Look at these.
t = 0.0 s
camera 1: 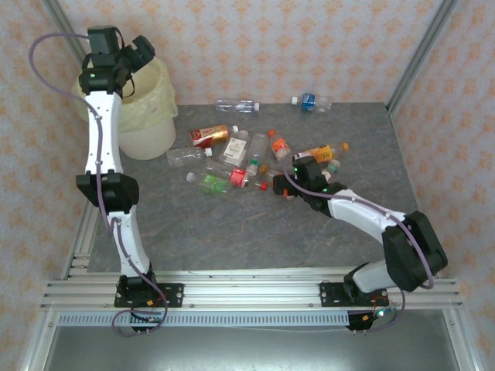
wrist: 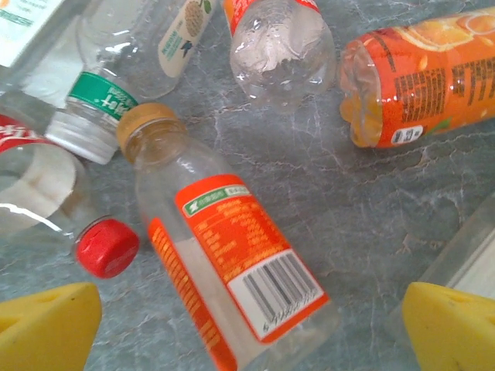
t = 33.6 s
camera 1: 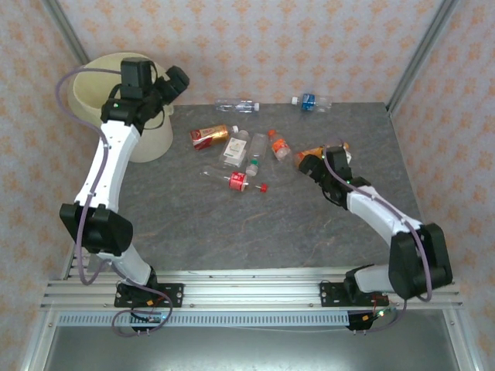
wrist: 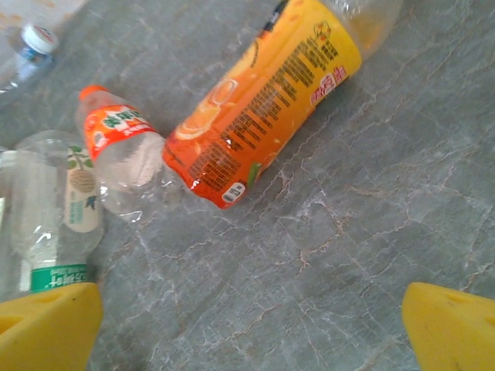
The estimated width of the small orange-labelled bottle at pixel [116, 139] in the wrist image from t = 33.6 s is 50 mm.
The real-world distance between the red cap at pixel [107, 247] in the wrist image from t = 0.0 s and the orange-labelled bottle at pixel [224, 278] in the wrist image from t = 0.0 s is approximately 70 mm.
